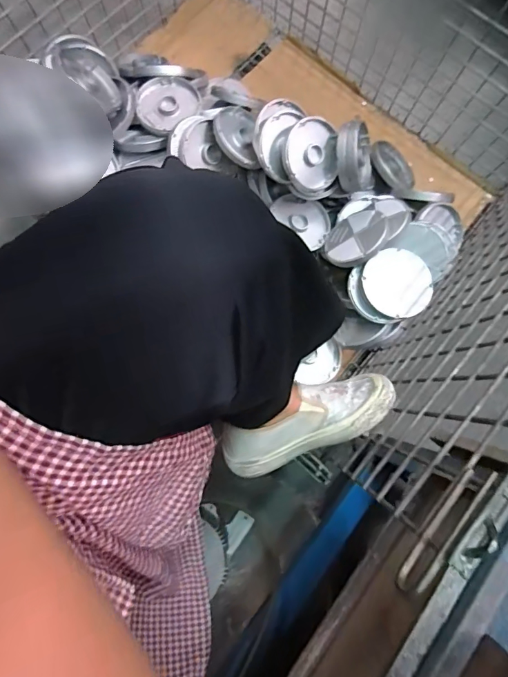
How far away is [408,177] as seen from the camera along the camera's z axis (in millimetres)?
998

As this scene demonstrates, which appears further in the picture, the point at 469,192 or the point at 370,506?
the point at 469,192

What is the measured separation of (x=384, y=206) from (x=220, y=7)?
761 millimetres

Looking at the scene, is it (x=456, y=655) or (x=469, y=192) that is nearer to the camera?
(x=456, y=655)

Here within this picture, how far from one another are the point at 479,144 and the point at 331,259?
474 millimetres

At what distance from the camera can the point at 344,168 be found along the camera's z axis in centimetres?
83.6

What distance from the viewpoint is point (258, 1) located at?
108.2 centimetres

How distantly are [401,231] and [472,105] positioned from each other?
1.167 ft

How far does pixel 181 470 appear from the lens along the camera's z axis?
36.8 cm

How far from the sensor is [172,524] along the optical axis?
41.1 centimetres

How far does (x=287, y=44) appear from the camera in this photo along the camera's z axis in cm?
106.2

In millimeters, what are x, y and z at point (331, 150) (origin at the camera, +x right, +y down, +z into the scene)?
(168, -406, 856)

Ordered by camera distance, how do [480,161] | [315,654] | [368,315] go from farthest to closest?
[480,161], [368,315], [315,654]

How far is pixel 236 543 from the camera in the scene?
3.058ft

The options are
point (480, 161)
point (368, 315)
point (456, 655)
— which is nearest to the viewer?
point (456, 655)

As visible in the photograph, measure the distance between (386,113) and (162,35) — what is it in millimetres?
625

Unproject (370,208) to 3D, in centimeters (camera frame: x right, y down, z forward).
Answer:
(25.8, -29.4, 89.7)

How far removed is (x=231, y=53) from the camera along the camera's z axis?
107.3 cm

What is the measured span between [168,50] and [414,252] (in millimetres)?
849

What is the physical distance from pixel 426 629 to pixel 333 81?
1.15 m

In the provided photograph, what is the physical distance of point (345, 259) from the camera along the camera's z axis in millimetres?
841

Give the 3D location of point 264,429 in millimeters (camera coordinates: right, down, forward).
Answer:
(14, 105, 531)

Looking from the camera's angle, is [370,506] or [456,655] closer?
[456,655]
